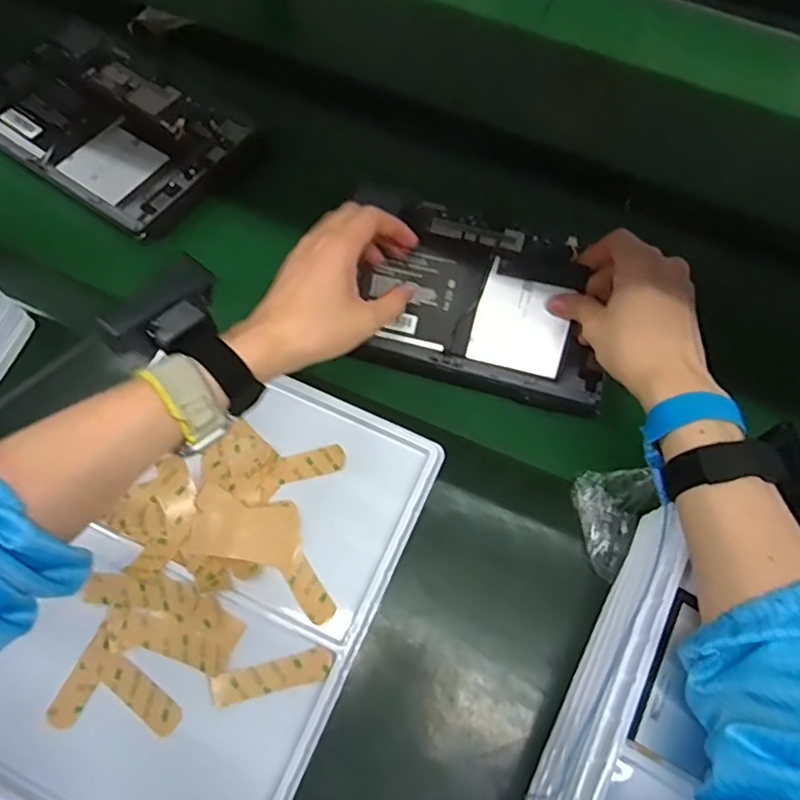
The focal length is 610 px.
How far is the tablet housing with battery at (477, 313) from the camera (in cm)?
49.7
